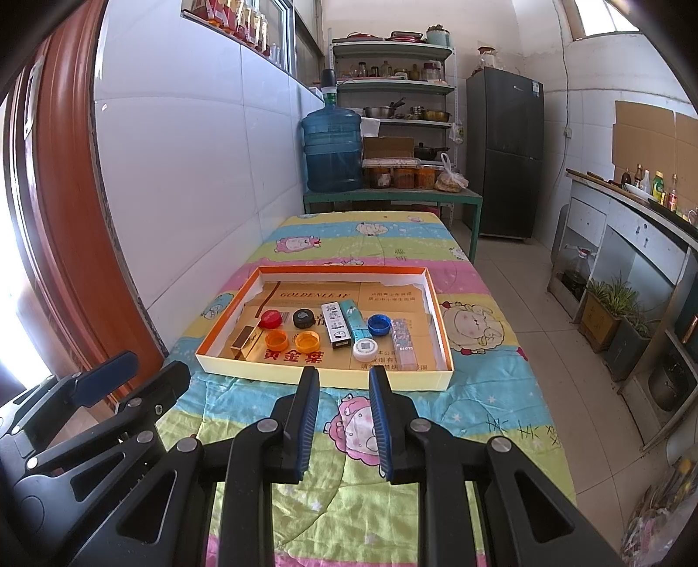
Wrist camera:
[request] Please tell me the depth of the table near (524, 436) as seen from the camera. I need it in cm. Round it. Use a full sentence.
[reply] In camera coordinates, the table near (524, 436) has a depth of 21 centimeters.
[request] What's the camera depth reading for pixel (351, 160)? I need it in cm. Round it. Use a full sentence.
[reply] Along the camera's viewing axis, pixel (351, 160) is 108 centimeters out.
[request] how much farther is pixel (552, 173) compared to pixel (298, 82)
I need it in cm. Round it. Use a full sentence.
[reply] Along the optical axis, pixel (552, 173) is offset behind pixel (298, 82) by 66 centimeters.
